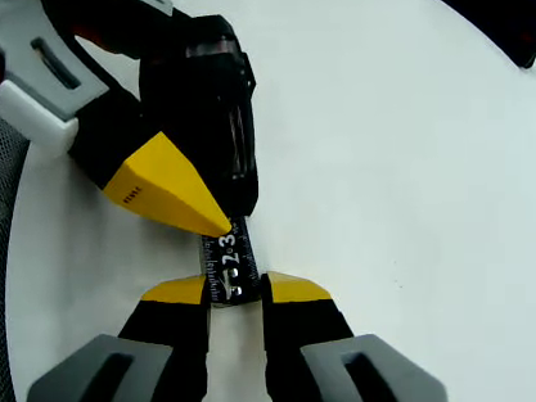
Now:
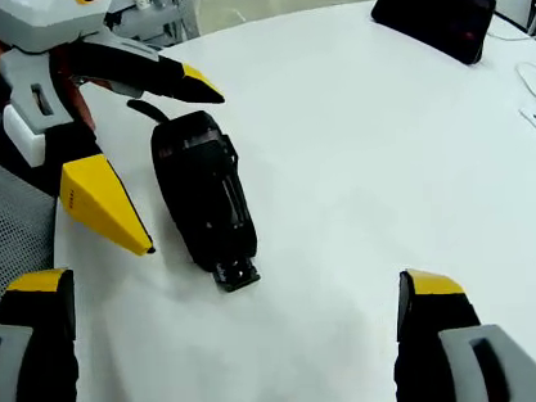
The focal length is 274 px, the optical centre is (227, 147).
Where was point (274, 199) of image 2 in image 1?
[290, 151]
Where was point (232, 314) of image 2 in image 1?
hidden
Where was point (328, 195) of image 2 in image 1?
[355, 162]
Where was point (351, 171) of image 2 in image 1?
[386, 140]
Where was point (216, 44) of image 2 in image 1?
out of view
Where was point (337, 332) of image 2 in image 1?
hidden
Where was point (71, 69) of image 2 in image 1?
moved
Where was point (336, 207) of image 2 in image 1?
[362, 178]
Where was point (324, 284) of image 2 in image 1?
[328, 272]
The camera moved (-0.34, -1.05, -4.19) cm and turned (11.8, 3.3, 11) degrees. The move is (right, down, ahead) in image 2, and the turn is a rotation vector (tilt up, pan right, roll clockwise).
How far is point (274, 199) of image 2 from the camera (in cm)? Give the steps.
Match in image 1: (290, 151)
Lens distortion: small
With the camera's turn undone = (290, 151) rotated by (-11.8, -3.3, -11) degrees = (280, 197)
Disparity in x = 280 - 274 = 6 px, too small to triangulate
Estimated depth ≈ 21.1 cm
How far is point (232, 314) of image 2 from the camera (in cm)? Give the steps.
Match in image 1: hidden, so can't triangulate
Estimated depth ≈ 15.3 cm
